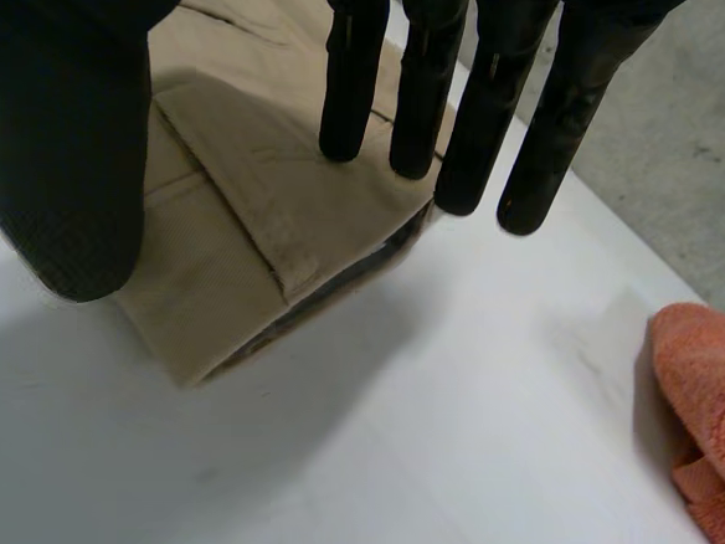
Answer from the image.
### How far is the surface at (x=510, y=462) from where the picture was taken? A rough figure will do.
18 centimetres

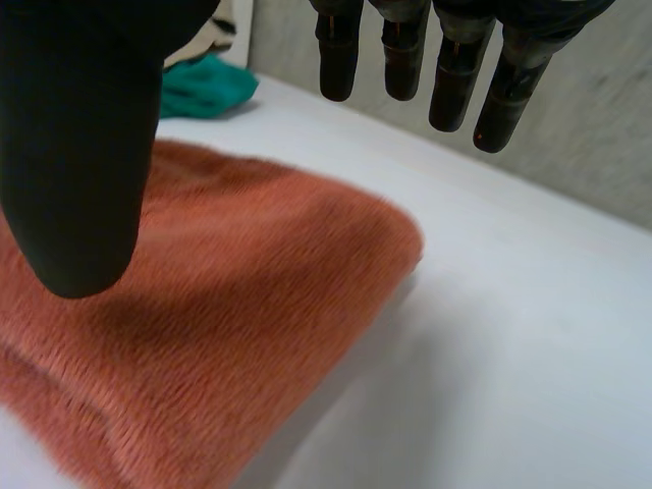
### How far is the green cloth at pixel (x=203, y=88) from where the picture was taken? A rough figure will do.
47 centimetres

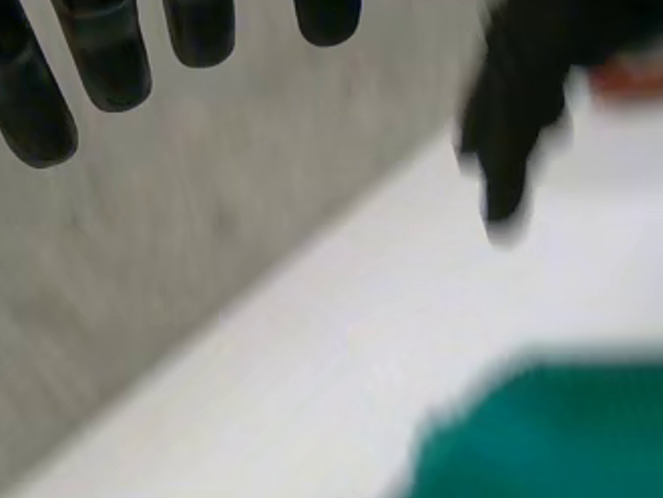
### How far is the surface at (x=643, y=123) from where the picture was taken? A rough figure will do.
58 centimetres

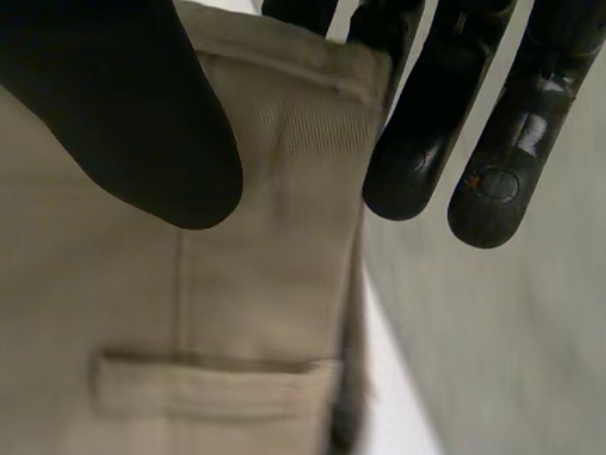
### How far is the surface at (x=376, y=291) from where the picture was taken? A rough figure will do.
65 centimetres

